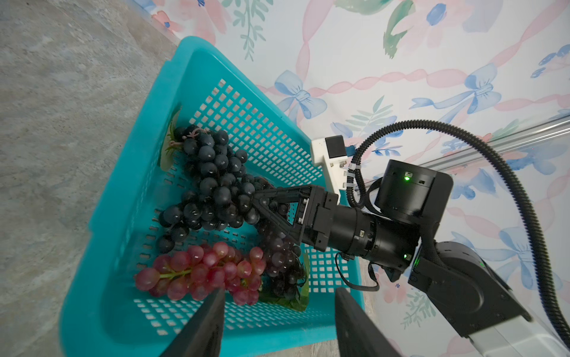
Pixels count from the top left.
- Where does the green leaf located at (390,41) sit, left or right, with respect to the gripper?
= right
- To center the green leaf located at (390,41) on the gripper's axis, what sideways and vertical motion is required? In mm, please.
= right by 198 and up by 137
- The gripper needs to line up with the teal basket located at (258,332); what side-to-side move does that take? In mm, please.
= left by 18
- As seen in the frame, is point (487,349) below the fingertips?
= yes
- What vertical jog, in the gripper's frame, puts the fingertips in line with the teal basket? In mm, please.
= down by 88
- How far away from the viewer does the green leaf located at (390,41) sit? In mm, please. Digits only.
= 358
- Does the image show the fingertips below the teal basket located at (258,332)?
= no
